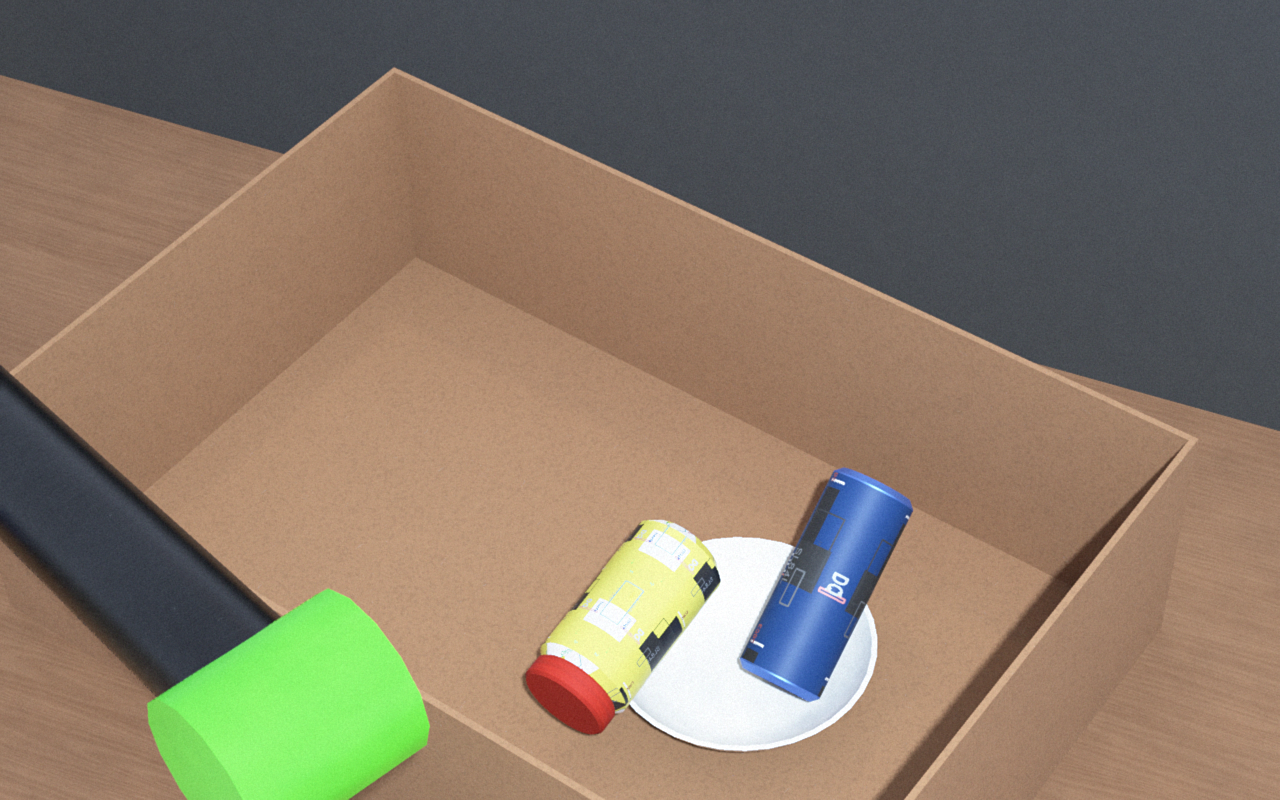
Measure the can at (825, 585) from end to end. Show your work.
Real span ~ 13.2 cm
Edge pixels: (776, 684), (877, 482)
Apparent span = sqrt((877 - 776)**2 + (684 - 482)**2) = 226 px
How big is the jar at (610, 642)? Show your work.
Real span ~ 13.1 cm
Edge pixels: (554, 714), (694, 537)
Apparent span = sqrt((694 - 554)**2 + (714 - 537)**2) = 226 px
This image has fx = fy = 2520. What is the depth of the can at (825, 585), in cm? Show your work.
Depth = focal length * real span / apparent span = 2520 * 13.2 / 226 = 147.2 cm
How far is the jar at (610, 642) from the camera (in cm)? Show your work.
Depth = focal length * real span / apparent span = 2520 * 13.1 / 226 = 146.1 cm
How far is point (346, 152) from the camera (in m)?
1.68
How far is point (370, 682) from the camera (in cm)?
95.6
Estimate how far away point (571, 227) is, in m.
1.68
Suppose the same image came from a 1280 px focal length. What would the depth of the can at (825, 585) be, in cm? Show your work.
Depth = focal length * real span / apparent span = 1280 * 13.2 / 226 = 74.8 cm
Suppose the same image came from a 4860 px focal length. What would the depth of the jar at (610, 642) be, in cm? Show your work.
Depth = focal length * real span / apparent span = 4860 * 13.1 / 226 = 281.7 cm
